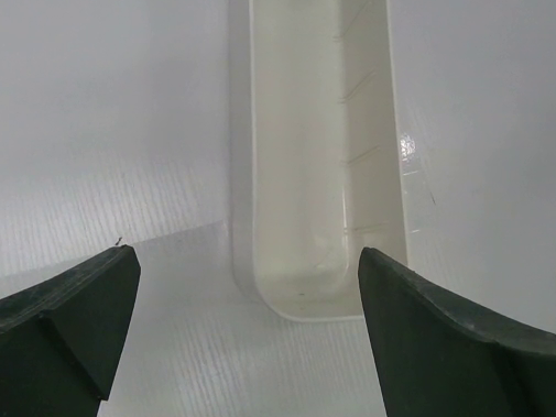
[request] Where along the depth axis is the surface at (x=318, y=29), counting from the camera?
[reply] 14.4 inches
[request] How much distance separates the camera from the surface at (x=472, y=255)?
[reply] 15.1 inches
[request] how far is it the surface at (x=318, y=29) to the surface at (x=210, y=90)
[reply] 4.4 inches
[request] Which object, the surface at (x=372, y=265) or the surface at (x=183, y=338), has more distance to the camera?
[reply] the surface at (x=183, y=338)
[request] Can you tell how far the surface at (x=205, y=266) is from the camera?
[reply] 12.4 inches
